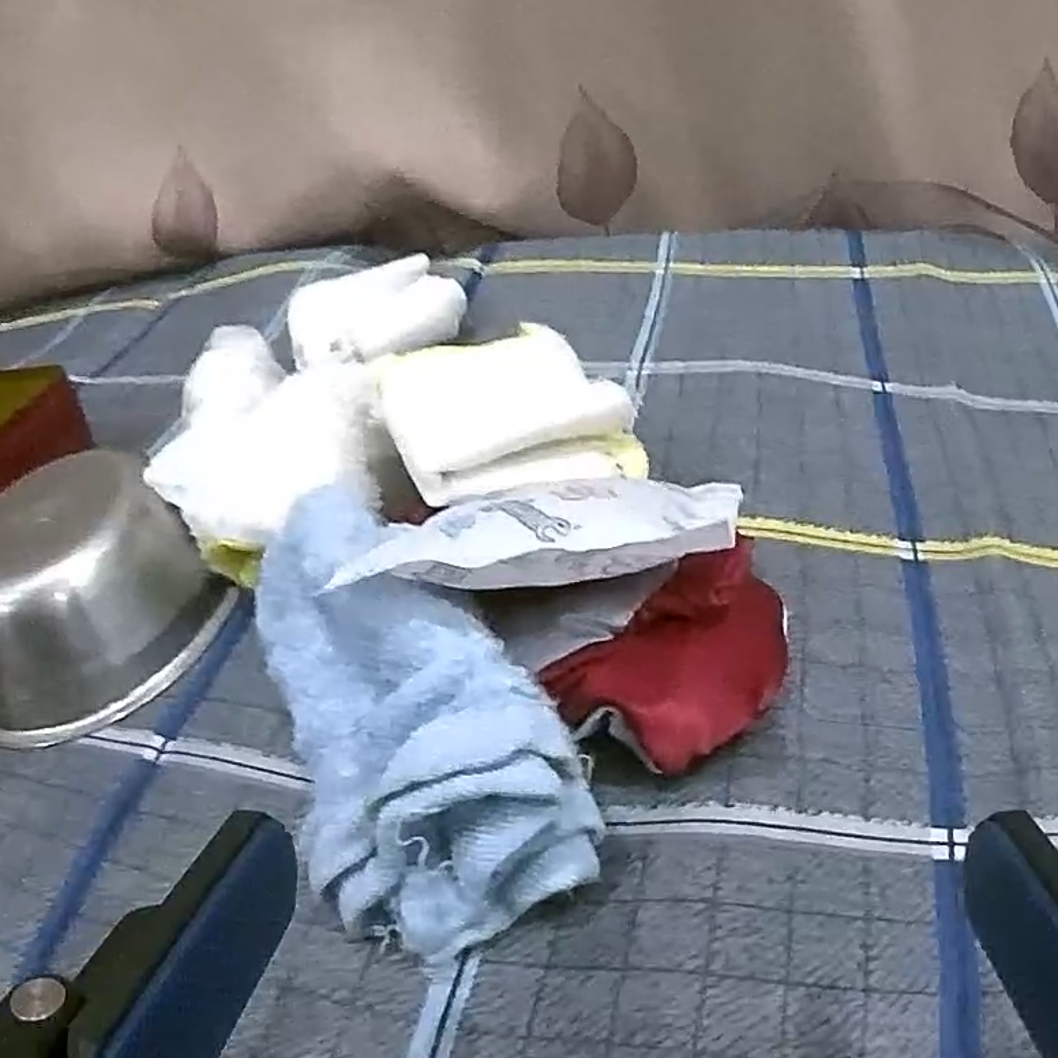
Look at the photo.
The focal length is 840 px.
> Which is the narrower of the two in the real world, the stainless-steel bowl at pixel 85,597 or the red cloth at pixel 690,672?
the red cloth
> Find the white printed plastic packet at pixel 532,536 in the image. Is the stainless-steel bowl at pixel 85,597 to the right or left of it?
left
> Is the fluffy light-blue towel at pixel 456,813 positioned on the right or on the left of the red cloth at pixel 690,672, as seen in the image?
left
> Which direction on screen, down or up, brings the stainless-steel bowl at pixel 85,597 to the fluffy light-blue towel at pixel 456,813?
down
